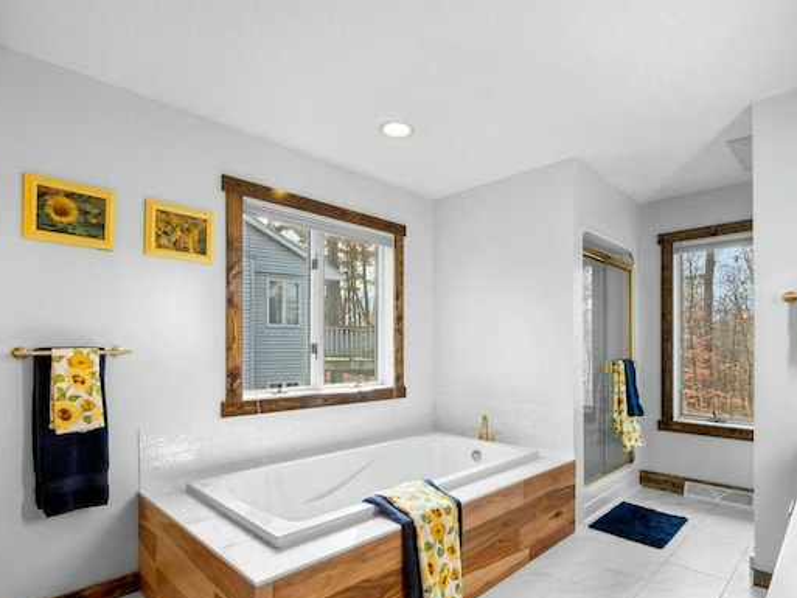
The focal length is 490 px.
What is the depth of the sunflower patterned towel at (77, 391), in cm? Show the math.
Opposite edges: (73, 347), (77, 433)
Actual size ≈ 36.9 cm
Size in the image = √((77 - 73)² + (433 - 347)²) = 86 px
Distance = focal length × actual size / size in the image = 490 × 36.9 / 86 = 210.2 cm
